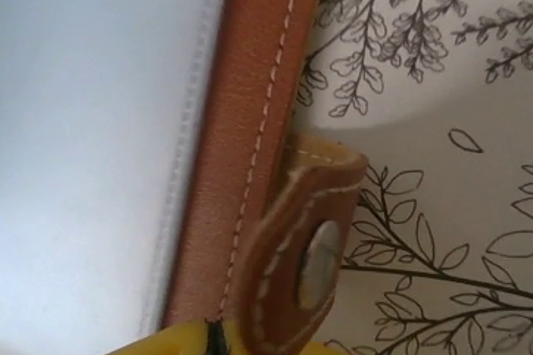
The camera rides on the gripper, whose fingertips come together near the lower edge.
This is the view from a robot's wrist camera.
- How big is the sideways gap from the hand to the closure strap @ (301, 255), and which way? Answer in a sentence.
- The arm's lateral step to align the jaws with the closure strap @ (301, 255) is 13 mm right.
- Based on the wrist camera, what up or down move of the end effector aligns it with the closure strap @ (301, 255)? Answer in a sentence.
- Viewed through the wrist-mounted camera, the closure strap @ (301, 255) is displaced vertically from the gripper's boresight by 15 mm up.
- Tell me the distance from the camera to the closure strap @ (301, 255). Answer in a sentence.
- Seen from the camera, the closure strap @ (301, 255) lies at a depth of 91 mm.
